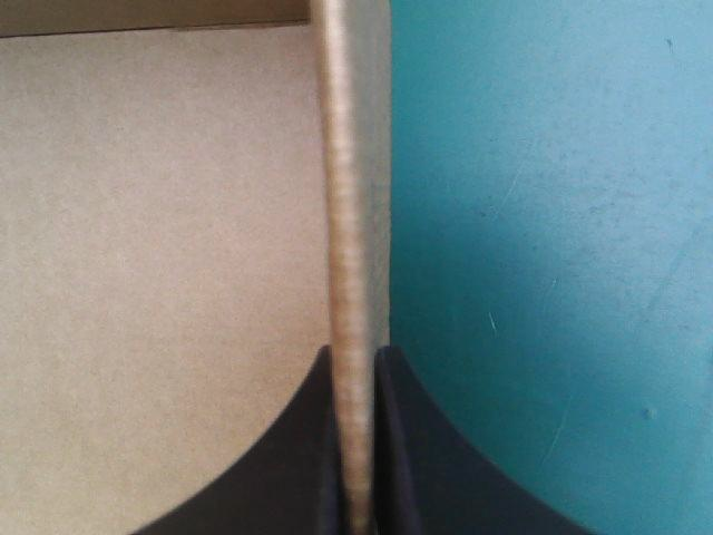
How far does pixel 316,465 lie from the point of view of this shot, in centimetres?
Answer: Pixel 316,465 sits about 7.4 centimetres away.
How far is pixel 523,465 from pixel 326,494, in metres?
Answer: About 0.226 metres apart.
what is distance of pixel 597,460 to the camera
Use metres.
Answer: Approximately 0.251 metres.
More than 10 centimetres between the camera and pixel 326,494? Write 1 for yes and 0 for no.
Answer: 0
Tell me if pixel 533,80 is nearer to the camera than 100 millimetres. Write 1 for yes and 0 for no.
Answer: 0
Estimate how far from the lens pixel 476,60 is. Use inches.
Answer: It's 12.0 inches away.
